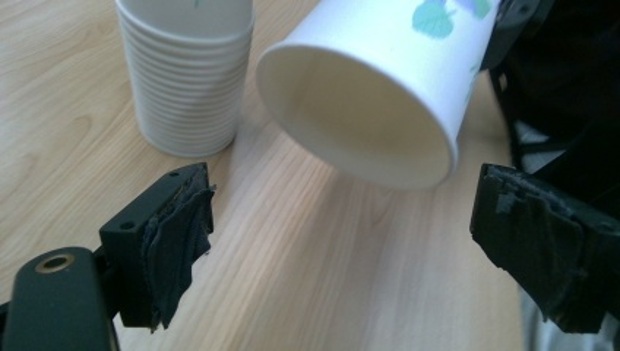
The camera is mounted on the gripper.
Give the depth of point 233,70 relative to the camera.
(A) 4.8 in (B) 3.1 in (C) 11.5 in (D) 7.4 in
D
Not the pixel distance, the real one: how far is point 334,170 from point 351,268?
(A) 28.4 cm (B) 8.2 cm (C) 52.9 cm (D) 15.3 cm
B
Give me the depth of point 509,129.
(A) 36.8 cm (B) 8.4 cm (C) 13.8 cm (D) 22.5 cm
A
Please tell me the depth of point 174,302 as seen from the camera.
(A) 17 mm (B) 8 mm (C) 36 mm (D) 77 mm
D
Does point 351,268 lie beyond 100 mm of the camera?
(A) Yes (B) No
A
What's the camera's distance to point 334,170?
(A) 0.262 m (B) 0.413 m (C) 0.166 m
A
